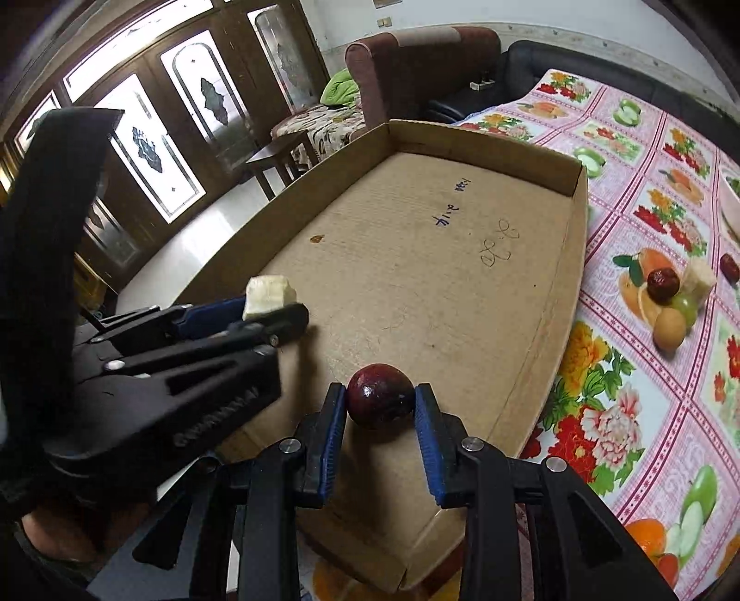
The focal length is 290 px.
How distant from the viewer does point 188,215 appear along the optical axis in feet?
7.72

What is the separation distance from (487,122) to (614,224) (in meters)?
0.23

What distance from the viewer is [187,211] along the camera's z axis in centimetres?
232.0

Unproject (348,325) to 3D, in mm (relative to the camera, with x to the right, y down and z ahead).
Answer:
(-17, 4, 164)

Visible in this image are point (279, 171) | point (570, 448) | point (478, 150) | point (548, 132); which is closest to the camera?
point (570, 448)

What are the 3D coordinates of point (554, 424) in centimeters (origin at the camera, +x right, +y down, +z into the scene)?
(8.9, 5.3, 11.5)

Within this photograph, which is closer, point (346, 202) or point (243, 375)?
point (243, 375)

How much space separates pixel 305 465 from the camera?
7.2 centimetres

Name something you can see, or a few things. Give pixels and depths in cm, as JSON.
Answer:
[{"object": "dark red plum", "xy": [380, 398], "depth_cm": 11.1}]

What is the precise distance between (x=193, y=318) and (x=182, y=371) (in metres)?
0.08

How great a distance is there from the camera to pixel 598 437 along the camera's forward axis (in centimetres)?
10.3

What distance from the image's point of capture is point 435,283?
0.550 feet

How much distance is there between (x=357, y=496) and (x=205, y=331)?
12.0 cm

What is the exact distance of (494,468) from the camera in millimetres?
65

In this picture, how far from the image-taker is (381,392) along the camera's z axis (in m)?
0.11

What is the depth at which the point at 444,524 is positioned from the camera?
0.09 m

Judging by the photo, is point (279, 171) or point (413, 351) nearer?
point (413, 351)

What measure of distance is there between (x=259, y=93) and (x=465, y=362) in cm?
319.9
